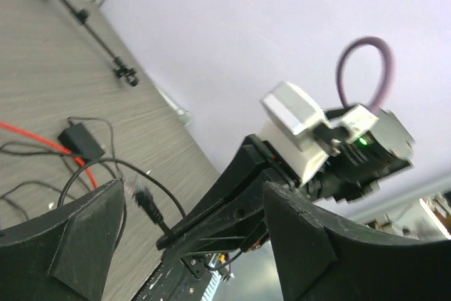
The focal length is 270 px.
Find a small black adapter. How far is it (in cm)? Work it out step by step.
Pixel: (76, 138)
Endpoints: (67, 128), (93, 159)
Apparent span = sqrt((93 - 67)^2 + (159 - 128)^2) = 40 px
Physical span ≈ 7.1 cm
Depth = focal length * physical span / apparent span = 270 * 7.1 / 40 = 47.9 cm
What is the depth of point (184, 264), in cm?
54.1
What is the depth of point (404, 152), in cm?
22.6
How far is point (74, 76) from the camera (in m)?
0.598
